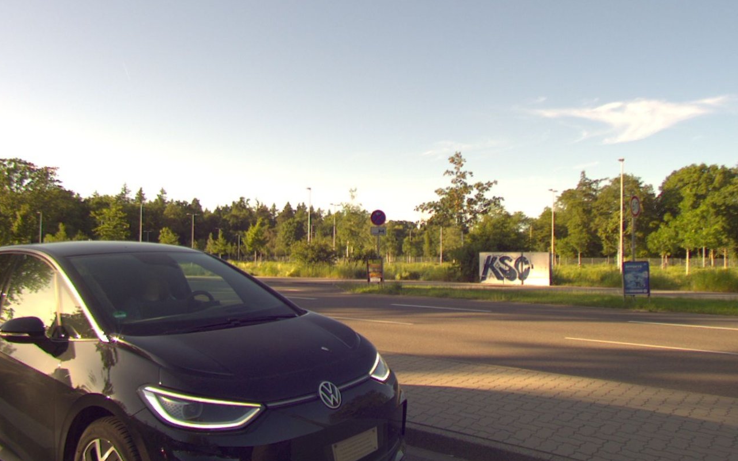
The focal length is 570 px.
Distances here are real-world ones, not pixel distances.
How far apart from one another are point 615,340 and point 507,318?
11.6ft

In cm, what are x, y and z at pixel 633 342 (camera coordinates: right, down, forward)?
(414, 171, 934)

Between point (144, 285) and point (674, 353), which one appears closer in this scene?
point (144, 285)

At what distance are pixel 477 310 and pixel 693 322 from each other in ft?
15.5

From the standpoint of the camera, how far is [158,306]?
14.7 ft

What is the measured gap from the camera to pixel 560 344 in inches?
354

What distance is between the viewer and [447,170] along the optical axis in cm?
2957

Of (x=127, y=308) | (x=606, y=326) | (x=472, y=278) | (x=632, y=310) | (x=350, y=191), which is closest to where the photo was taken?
(x=127, y=308)

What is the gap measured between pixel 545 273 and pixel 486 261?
2.66 meters

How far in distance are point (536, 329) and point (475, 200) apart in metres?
18.0

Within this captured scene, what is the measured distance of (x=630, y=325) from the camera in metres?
11.5

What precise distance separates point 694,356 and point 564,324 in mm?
3802

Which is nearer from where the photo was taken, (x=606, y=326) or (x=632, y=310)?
(x=606, y=326)

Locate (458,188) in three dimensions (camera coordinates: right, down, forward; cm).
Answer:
(446, -206, 2955)

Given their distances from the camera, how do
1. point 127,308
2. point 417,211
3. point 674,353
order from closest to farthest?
point 127,308 < point 674,353 < point 417,211

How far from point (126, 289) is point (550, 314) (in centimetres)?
1153

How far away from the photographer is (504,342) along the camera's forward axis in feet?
29.8

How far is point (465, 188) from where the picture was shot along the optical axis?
97.3 feet

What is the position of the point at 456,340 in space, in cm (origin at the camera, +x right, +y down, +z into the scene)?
(140, 173, 941)

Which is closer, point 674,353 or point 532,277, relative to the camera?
point 674,353

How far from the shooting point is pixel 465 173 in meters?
29.7

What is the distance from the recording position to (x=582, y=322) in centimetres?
1204

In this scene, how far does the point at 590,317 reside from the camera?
13211mm
